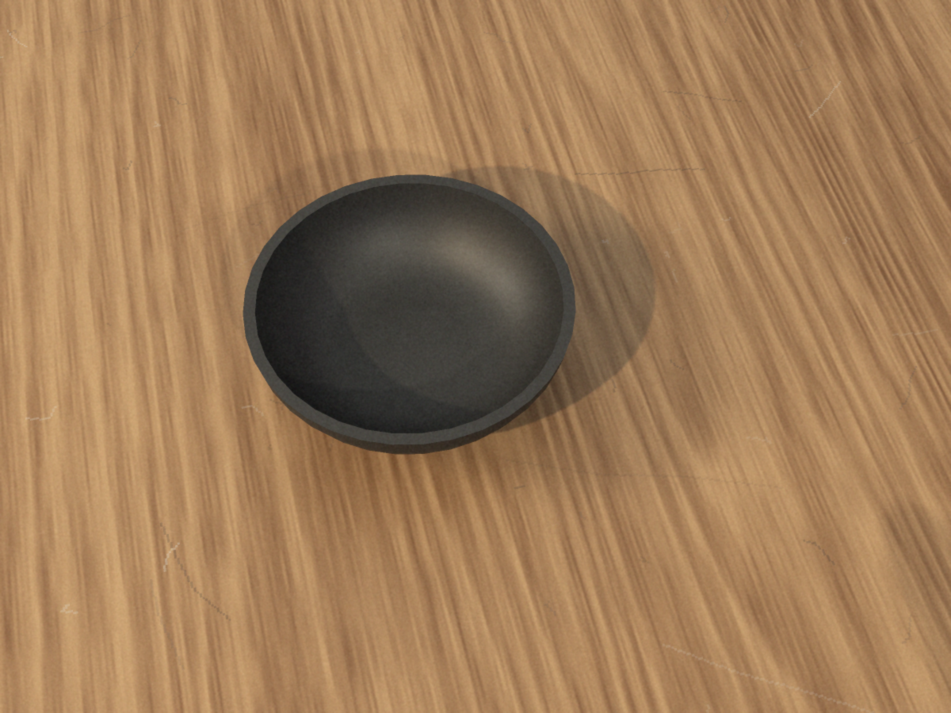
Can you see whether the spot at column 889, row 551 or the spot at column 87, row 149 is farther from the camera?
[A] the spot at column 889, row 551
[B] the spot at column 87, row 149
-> B
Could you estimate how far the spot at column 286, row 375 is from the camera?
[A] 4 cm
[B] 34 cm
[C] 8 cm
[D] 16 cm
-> B
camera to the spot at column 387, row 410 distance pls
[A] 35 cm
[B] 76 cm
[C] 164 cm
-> A
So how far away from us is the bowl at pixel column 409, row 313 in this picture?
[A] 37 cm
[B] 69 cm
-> A
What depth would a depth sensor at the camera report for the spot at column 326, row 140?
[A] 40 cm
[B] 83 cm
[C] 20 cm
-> A
